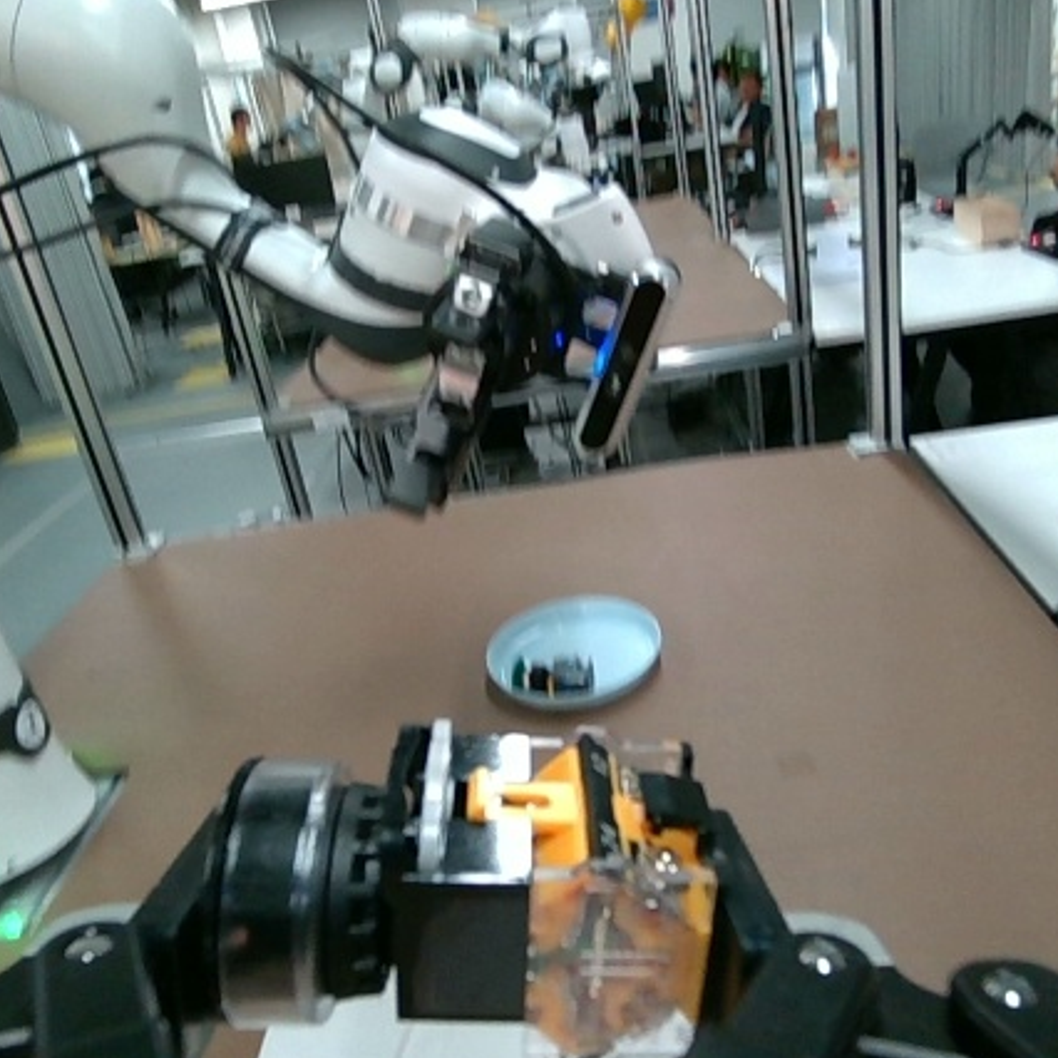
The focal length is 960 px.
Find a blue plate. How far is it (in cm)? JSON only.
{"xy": [597, 634], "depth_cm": 103.3}
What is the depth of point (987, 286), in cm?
220.1
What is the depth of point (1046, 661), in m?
0.89
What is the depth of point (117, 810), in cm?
90.4
